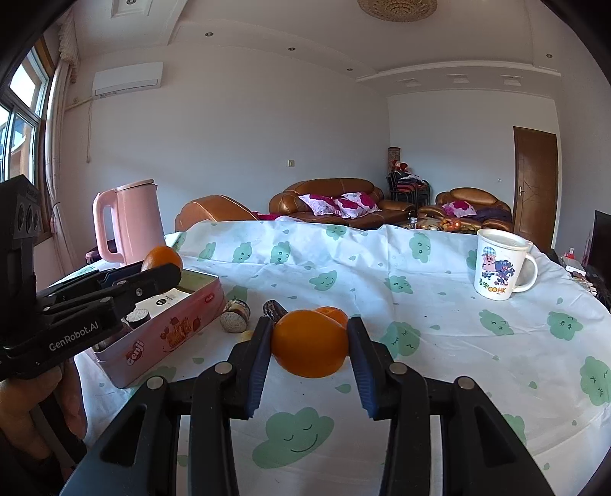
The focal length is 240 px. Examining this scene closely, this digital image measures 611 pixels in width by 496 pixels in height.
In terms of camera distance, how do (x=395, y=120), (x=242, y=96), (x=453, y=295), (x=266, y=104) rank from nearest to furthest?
(x=453, y=295) → (x=242, y=96) → (x=266, y=104) → (x=395, y=120)

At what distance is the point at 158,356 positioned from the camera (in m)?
0.208

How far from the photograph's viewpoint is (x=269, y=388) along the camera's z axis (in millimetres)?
187

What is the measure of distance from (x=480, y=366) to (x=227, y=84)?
125.54 inches

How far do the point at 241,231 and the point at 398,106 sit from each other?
194.75 inches

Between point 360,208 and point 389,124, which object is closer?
point 360,208

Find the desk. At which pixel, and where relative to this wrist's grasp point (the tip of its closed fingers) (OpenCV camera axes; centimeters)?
(458, 343), offset (16.8, 5.5, 8.4)

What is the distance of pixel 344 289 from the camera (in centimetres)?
35.7

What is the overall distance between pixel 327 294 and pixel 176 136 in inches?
101.47

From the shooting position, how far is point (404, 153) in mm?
4071

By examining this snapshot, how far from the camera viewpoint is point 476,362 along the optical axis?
0.598ft

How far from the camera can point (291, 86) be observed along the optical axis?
2.609 m

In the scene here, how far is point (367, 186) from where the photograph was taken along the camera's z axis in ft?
11.815

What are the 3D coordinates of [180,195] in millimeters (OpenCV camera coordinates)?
(-1367, -719, 2172)

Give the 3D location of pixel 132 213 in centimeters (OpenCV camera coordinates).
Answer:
(-39.8, -11.3, 41.1)

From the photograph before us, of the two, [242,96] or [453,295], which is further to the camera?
[242,96]

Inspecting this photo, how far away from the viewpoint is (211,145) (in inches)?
87.93

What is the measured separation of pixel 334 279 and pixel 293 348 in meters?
0.293
